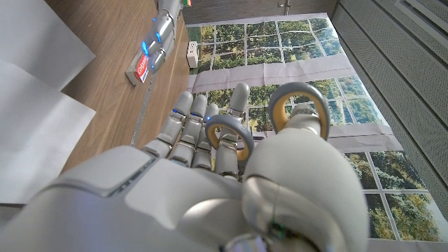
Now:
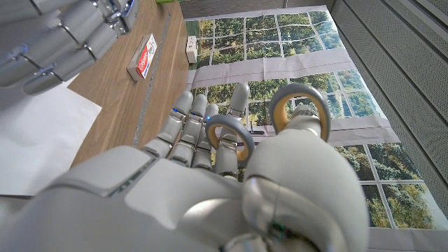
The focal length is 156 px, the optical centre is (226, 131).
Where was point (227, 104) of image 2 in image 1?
[227, 108]
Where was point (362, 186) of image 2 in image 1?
[365, 195]
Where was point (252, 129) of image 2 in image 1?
[252, 133]
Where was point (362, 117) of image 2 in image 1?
[363, 124]
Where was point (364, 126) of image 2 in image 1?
[365, 133]
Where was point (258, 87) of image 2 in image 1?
[258, 92]
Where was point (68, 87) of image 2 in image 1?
[62, 90]
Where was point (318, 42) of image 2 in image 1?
[319, 48]
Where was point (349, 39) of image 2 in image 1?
[350, 46]
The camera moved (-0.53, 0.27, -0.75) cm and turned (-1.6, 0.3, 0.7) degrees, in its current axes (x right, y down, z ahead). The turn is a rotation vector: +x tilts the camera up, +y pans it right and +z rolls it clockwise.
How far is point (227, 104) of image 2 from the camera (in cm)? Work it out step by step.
In image 1: (227, 108)
Lens distortion: small
Without the rotation = (227, 108) rotated by (1.6, -0.3, -0.7) degrees = (226, 104)
Shift in x = 226 - 227 = -1 px, too small to triangulate
Estimated depth ≈ 72.0 cm
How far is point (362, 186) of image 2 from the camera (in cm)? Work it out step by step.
In image 1: (365, 195)
Lens distortion: small, but non-square pixels can throw off triangulation
Estimated depth ≈ 48.9 cm
